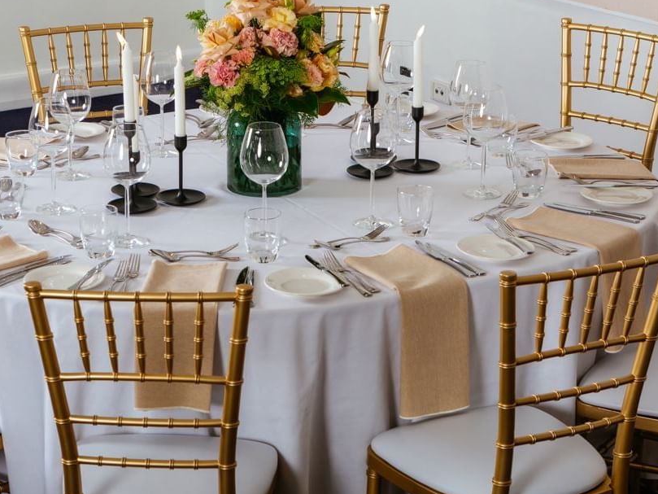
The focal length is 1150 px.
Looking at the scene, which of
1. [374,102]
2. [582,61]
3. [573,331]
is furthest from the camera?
[582,61]

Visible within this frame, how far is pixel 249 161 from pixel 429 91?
2960 millimetres

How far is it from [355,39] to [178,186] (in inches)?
56.9

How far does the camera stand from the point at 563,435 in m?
2.14

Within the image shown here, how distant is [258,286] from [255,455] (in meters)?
0.34

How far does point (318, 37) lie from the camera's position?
2.71m

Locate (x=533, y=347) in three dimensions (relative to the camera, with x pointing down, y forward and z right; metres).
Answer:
(0.22, 2.57, 0.45)

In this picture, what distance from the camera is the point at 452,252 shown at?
2560 millimetres

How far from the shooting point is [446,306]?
237cm

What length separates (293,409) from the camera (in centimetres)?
230

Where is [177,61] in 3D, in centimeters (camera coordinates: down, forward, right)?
(-43, 266, -35)

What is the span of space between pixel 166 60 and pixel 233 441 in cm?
139

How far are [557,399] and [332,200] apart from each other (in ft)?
3.21

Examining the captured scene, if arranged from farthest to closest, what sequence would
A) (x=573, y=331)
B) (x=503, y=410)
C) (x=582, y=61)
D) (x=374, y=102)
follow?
(x=582, y=61) → (x=374, y=102) → (x=573, y=331) → (x=503, y=410)

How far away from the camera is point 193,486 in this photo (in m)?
2.15

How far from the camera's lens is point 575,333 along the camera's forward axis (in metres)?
2.57

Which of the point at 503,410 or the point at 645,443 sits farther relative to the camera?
the point at 645,443

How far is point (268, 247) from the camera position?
2497 millimetres

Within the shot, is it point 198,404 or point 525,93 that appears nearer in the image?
point 198,404

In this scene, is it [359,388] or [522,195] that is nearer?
[359,388]

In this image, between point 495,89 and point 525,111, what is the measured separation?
215 cm

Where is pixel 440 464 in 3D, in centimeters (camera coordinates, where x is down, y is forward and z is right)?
(43, 226, 22)

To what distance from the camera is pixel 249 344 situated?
7.43 ft
